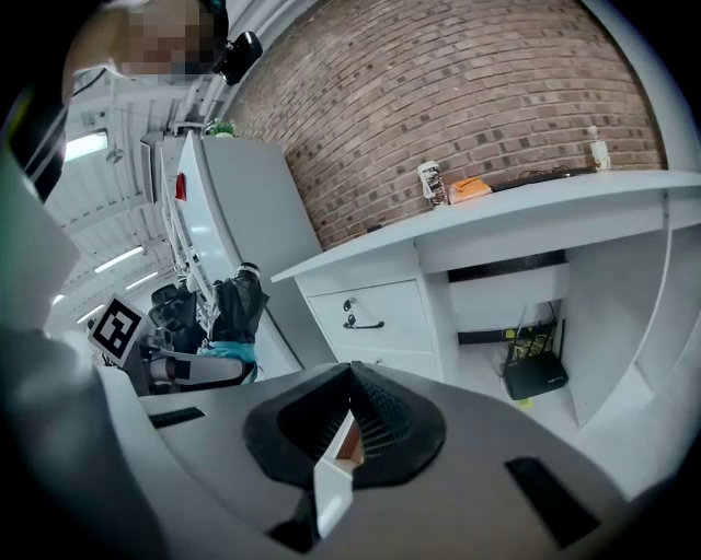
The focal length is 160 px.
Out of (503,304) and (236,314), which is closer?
(236,314)

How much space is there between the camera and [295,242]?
32.87 inches

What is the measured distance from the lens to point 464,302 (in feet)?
2.023

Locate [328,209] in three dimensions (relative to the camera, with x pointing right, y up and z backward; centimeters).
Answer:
(-13.8, 42.4, -92.7)

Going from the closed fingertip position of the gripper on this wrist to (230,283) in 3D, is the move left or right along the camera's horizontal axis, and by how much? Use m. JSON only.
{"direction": "left", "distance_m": 0.140}

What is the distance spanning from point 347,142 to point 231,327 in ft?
3.062

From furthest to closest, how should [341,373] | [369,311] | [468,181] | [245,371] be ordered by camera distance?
[468,181]
[369,311]
[245,371]
[341,373]

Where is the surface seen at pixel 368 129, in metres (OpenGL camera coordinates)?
(0.082, 0.720, -0.621)

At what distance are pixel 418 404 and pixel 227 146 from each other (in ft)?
3.427

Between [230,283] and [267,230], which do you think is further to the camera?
[267,230]

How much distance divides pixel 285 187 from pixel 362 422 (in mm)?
1032

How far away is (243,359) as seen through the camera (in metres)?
0.155

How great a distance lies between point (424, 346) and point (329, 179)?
0.920m

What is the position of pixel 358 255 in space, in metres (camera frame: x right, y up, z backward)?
(0.014, 0.048, -0.305)

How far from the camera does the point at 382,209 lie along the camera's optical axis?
775 mm

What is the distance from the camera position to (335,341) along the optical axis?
0.477m

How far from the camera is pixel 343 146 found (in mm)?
713

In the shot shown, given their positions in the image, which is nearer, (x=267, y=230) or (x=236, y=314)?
(x=236, y=314)

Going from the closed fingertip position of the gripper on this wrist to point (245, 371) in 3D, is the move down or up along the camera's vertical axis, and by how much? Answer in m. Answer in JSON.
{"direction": "down", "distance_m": 0.049}

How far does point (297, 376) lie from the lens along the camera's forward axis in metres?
0.084

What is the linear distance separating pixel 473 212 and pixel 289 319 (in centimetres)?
76.5

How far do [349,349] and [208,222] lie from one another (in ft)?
2.378

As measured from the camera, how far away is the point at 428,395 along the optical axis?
64mm

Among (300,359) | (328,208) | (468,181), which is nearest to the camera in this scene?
(468,181)

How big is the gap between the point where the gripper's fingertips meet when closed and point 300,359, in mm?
751

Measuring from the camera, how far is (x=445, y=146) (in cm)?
51.3

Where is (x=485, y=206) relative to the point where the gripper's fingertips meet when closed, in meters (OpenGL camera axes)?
(0.146, 0.131, -0.028)
